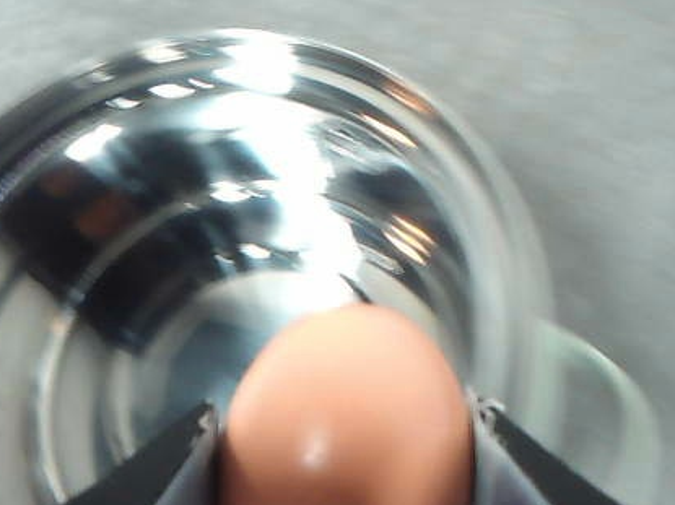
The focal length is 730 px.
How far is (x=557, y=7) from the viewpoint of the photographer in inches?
17.58

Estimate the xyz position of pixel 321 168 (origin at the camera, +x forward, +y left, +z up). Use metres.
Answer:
(0.299, 0.007, 0.034)

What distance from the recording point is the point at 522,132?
41.3cm

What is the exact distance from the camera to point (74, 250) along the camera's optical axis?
0.307m

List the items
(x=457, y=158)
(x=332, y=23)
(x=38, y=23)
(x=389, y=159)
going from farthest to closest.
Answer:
(x=38, y=23) → (x=332, y=23) → (x=389, y=159) → (x=457, y=158)

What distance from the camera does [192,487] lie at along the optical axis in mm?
106

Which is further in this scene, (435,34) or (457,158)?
(435,34)

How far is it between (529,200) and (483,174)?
0.155 metres

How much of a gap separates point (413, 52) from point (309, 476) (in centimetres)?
37.8

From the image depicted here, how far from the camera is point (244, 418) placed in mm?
115

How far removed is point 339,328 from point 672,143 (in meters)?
0.336

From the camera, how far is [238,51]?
28.2cm

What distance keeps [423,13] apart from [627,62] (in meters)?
0.124

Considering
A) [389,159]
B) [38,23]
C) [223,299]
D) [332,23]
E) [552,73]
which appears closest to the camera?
[389,159]

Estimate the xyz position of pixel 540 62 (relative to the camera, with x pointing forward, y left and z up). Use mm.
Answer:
(431, -119, 111)

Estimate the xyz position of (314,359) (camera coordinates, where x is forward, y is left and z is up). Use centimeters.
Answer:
(11.7, 0.4, -1.7)

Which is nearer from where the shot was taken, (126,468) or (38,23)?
(126,468)

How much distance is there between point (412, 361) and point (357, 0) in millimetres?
394

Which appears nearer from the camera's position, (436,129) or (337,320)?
(337,320)

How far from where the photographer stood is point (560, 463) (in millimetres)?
105

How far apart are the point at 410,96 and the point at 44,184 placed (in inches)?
5.79

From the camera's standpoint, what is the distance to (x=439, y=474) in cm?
11.0

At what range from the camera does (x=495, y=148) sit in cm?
41.1
